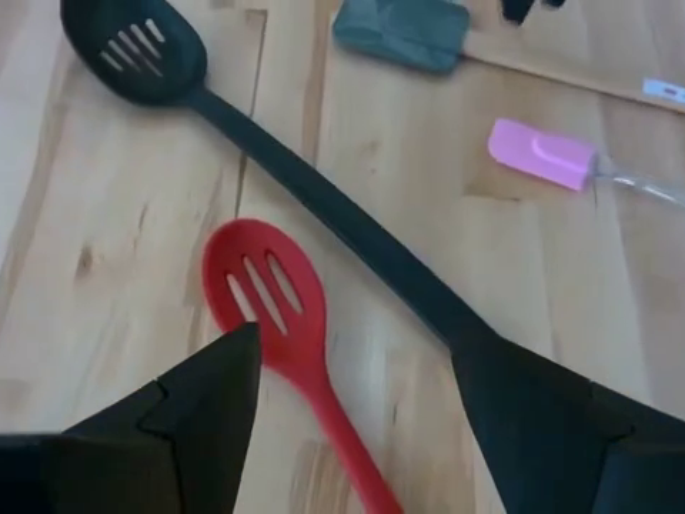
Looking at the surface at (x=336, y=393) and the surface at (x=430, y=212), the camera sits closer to the surface at (x=336, y=393).
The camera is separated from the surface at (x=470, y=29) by 13 in.
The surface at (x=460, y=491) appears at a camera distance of 9 in.
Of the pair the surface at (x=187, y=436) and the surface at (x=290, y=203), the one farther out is the surface at (x=290, y=203).
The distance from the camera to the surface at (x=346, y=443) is 8 in.
